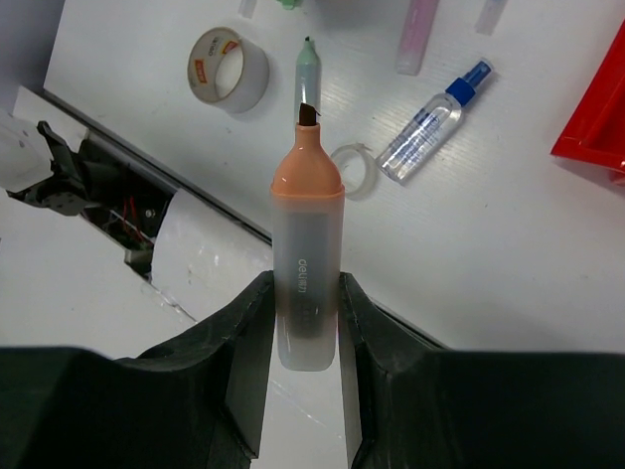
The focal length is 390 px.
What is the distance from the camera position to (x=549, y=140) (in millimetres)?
329

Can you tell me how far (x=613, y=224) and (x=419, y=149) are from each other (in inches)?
6.74

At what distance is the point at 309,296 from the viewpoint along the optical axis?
135 mm

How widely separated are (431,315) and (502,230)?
10.6 cm

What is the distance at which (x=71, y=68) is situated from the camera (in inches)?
24.26

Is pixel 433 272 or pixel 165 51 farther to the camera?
pixel 165 51

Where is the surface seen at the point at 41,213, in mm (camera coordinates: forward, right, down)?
(666, -461, -36)

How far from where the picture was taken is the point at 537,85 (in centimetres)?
33.1

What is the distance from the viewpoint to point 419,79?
376mm

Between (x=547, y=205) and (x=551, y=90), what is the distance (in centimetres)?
9.8

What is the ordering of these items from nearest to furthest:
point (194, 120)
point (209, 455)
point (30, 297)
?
point (209, 455), point (194, 120), point (30, 297)

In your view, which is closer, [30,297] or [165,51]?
[165,51]

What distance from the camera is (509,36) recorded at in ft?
1.11

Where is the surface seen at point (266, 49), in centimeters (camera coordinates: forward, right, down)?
(45.2, -5.3, -21.6)

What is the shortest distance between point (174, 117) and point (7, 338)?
0.56 metres

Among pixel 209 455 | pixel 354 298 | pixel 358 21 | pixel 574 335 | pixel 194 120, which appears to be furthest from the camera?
pixel 194 120

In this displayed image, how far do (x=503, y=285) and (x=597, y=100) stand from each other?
0.17 metres

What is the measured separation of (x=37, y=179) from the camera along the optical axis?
428mm

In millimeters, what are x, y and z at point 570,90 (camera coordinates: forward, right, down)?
(320, 219, -122)

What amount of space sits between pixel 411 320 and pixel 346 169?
0.17 m

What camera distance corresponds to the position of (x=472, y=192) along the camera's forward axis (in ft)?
1.18

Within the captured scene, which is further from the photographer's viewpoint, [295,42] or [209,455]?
[295,42]

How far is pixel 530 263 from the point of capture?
341 mm
